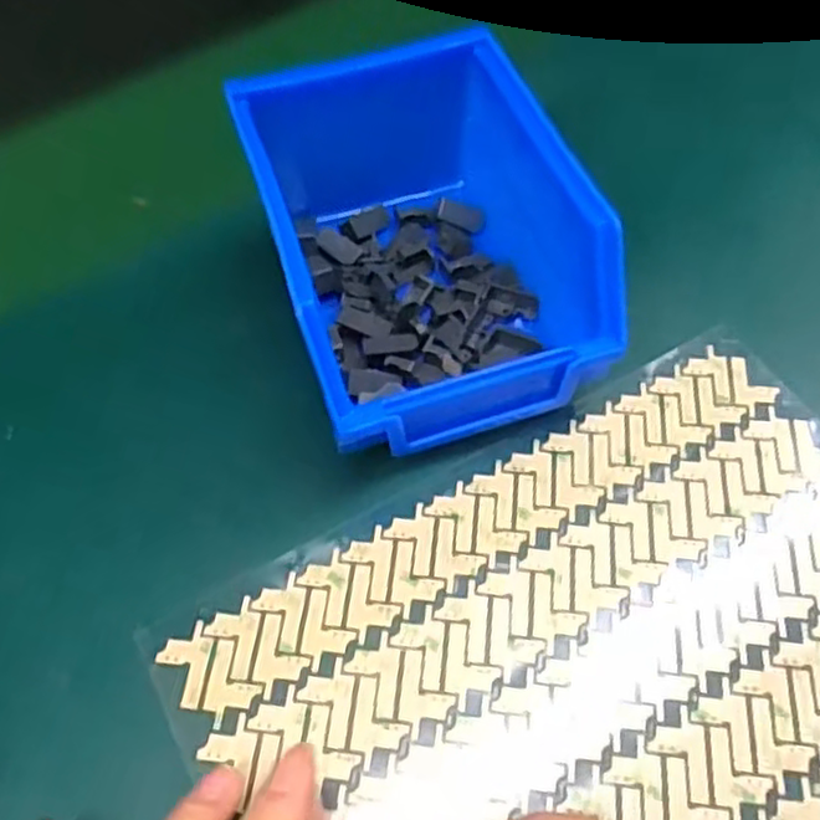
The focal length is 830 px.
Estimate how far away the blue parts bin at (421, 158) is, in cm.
31.1
